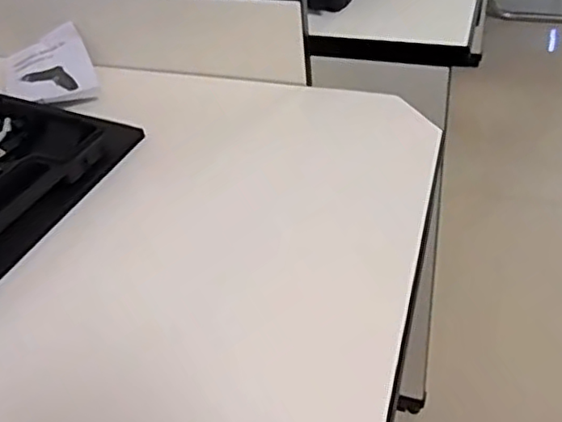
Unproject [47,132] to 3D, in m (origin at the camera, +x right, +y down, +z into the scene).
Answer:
(-0.210, -0.071, 0.560)

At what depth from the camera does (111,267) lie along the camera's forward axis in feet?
1.848

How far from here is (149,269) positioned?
57.5cm

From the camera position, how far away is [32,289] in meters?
0.519

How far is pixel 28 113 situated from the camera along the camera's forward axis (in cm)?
56.8

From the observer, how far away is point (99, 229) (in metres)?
0.565

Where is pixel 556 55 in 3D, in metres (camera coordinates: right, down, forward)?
(0.861, -0.490, 1.932)

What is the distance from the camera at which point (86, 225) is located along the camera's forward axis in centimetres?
56.0

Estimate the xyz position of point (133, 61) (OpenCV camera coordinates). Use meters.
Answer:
(-0.167, -0.170, 0.692)

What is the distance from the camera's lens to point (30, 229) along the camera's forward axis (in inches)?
19.37

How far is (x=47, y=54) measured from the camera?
67.0 cm

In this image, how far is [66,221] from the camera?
55.1 centimetres
